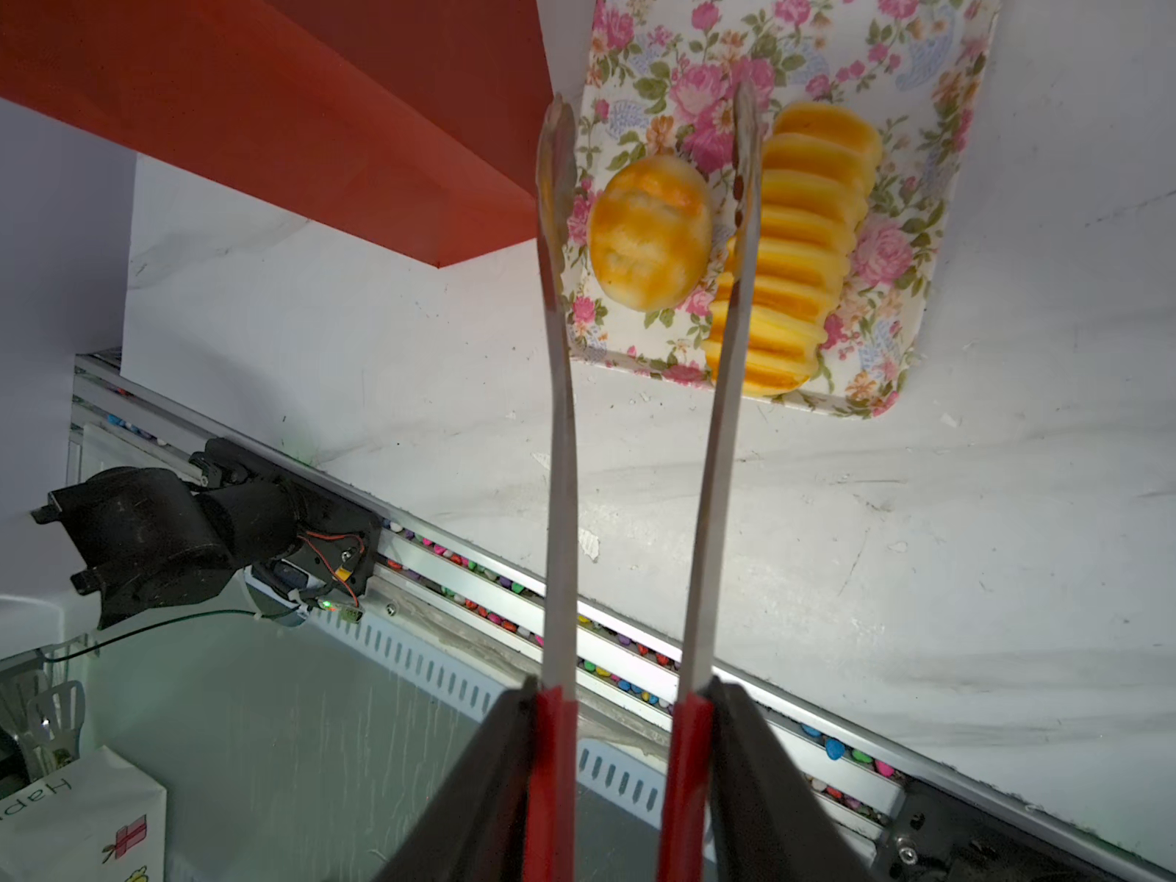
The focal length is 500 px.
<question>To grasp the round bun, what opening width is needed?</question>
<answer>7.1 cm</answer>
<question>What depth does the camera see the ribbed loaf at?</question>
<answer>25.2 cm</answer>
